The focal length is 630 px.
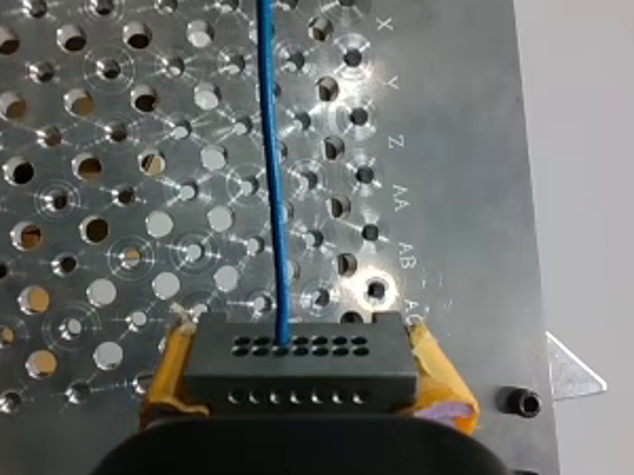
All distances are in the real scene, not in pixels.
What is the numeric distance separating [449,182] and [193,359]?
0.459 ft

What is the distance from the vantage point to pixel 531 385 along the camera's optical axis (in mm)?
233

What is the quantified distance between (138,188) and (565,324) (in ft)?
0.571

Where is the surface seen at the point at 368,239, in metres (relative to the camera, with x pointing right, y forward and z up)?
(0.018, 0.221, -0.001)

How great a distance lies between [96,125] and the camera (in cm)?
20.1

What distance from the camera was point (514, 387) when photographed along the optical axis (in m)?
0.231

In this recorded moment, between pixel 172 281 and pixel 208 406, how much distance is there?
99 millimetres

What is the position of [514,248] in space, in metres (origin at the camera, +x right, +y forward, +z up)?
(0.071, 0.233, -0.004)

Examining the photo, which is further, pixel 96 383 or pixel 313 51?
pixel 313 51

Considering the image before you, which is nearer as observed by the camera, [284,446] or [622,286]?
[284,446]

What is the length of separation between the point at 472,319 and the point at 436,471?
0.519 ft

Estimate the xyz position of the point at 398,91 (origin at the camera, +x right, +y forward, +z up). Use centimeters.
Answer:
(2.8, 22.4, 5.1)

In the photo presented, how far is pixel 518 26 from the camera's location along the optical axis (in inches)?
10.22

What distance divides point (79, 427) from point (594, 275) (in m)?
0.205

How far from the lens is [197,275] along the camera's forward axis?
206 mm

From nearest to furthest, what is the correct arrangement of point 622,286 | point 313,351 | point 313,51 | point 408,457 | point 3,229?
point 408,457 < point 313,351 < point 3,229 < point 313,51 < point 622,286

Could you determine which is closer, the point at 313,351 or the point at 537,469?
the point at 313,351

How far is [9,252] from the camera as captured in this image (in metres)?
0.193

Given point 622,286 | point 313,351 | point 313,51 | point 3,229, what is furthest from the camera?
point 622,286

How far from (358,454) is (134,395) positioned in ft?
0.464

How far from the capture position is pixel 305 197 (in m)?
0.216

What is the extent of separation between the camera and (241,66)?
0.213 meters

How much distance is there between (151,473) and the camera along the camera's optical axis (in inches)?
2.90
